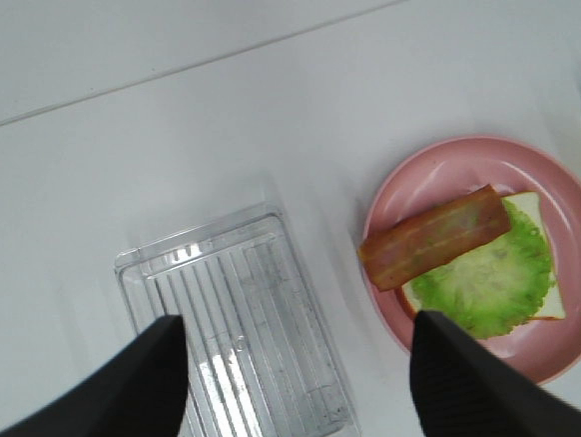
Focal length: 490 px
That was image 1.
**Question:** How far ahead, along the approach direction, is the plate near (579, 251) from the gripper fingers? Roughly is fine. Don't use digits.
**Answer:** eleven inches

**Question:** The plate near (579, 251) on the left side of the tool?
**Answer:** nope

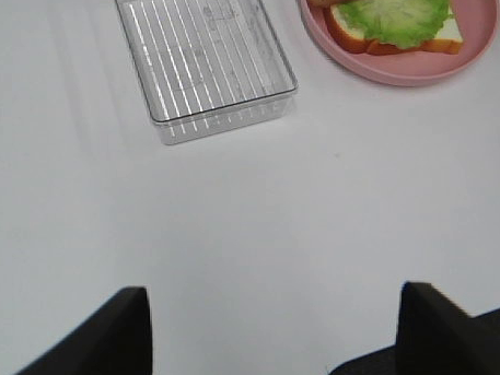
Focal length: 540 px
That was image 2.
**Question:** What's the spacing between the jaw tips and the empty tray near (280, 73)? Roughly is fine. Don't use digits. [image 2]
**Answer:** sixteen inches

